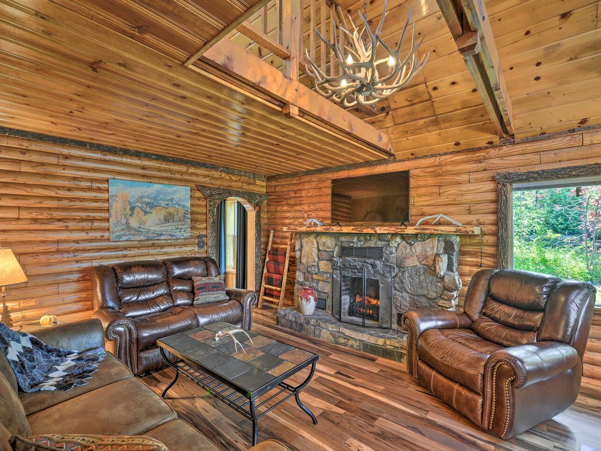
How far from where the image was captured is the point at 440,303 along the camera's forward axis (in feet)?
11.2

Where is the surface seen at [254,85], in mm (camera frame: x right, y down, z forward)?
(-327, -1006, 2103)

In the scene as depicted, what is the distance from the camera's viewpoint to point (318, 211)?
198 inches

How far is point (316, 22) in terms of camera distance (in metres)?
3.04

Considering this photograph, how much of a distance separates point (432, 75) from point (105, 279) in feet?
13.3

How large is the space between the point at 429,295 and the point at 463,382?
140 centimetres

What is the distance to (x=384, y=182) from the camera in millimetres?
4242

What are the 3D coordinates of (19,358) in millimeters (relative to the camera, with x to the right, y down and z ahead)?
(-1691, 797, 1767)

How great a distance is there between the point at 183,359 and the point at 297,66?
2.45 m

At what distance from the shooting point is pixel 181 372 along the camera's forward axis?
217 cm

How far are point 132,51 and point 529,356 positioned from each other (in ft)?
10.1

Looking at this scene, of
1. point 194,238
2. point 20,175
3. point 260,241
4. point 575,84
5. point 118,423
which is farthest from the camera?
point 260,241

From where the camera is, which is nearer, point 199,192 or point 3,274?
point 3,274

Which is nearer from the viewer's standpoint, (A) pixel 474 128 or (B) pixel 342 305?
(A) pixel 474 128

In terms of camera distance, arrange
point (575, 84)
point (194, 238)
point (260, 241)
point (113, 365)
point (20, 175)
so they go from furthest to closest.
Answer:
point (260, 241)
point (194, 238)
point (20, 175)
point (575, 84)
point (113, 365)

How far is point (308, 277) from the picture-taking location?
15.2 feet

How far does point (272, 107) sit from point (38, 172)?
2815mm

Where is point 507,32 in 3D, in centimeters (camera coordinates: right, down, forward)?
(172, -160, 241)

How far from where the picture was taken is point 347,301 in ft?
13.6

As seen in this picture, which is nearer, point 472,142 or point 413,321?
point 413,321

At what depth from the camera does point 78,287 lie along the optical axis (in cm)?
355

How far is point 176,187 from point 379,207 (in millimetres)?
3038

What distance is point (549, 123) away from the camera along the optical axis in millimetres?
2929
